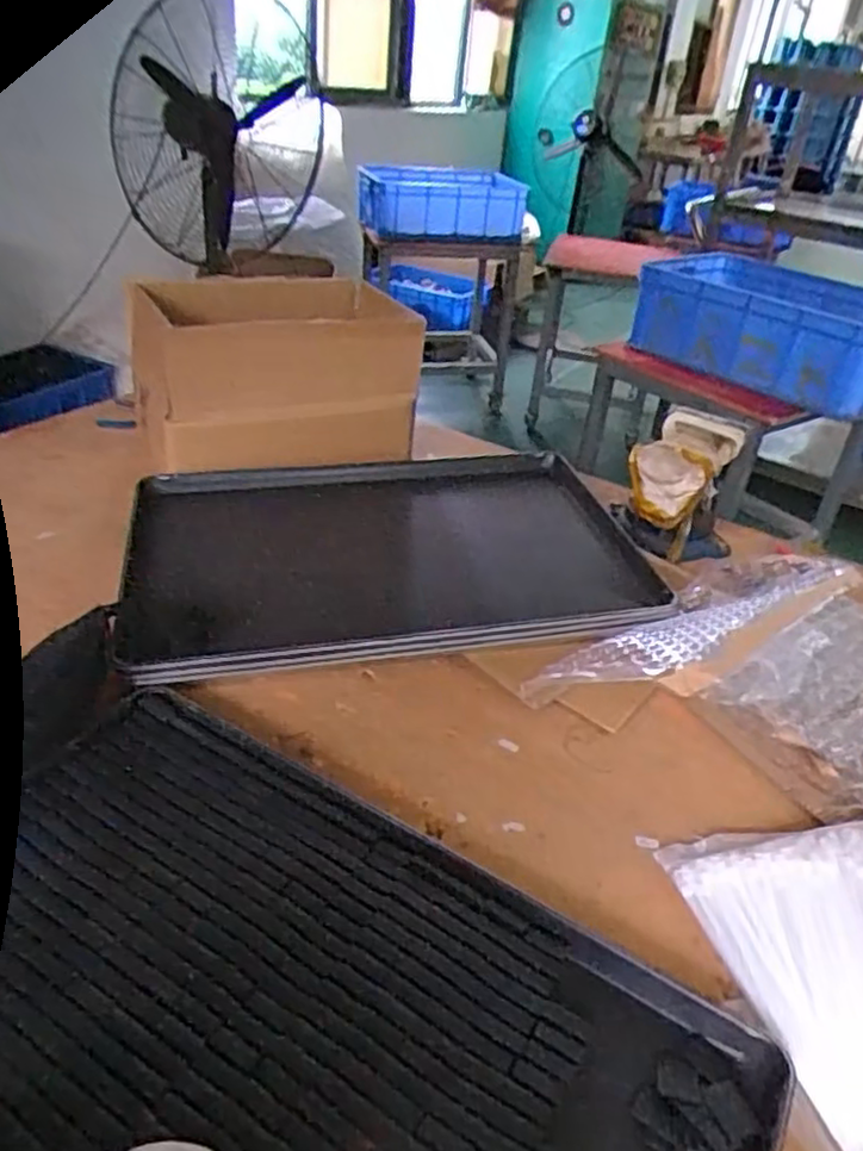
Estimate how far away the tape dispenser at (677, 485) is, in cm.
108.5
